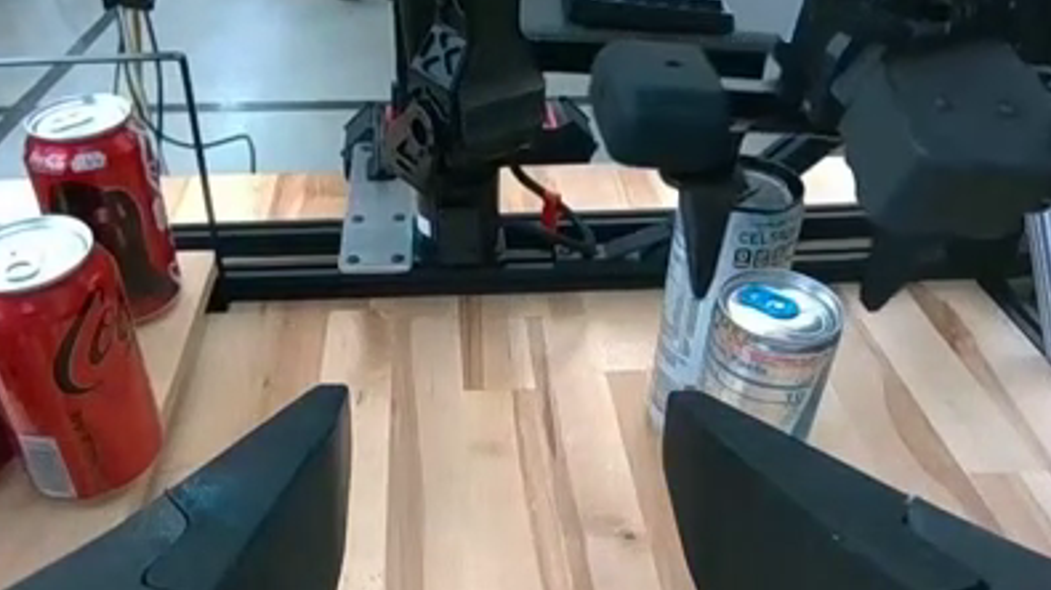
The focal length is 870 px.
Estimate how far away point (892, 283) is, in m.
0.35
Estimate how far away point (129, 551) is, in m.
0.06
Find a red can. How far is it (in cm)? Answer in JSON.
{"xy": [41, 304], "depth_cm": 33.3}
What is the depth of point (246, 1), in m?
3.76
